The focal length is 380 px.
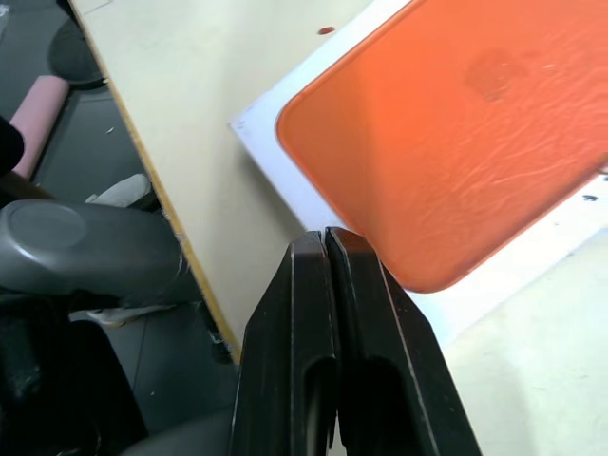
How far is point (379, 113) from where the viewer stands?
119 millimetres

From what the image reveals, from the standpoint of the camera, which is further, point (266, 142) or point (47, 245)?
point (47, 245)

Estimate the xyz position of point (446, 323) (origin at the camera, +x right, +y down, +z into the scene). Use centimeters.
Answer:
(3.7, 2.4, 9.2)

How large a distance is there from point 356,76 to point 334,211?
51 mm

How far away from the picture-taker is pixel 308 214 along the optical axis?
10.8cm

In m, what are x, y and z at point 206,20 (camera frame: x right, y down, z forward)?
(-0.050, -0.111, 0.200)

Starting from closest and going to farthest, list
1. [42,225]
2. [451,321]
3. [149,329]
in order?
[451,321], [42,225], [149,329]

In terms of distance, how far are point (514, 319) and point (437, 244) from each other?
32mm

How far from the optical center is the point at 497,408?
10.0 centimetres

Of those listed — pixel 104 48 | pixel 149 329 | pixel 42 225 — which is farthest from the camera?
pixel 149 329

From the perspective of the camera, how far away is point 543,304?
104mm

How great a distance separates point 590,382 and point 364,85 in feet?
0.351

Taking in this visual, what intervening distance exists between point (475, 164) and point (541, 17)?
5.5 centimetres

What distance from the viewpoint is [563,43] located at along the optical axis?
0.109 metres

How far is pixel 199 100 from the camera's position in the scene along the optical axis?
7.04 inches

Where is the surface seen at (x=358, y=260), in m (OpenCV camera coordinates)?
(0.011, 0.006, 0.072)

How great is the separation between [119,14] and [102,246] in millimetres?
191

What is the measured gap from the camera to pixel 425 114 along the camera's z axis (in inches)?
4.48

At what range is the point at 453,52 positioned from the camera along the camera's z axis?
11.9cm

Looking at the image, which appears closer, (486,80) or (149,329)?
(486,80)

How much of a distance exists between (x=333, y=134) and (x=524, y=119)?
0.055m

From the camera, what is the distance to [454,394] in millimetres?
55
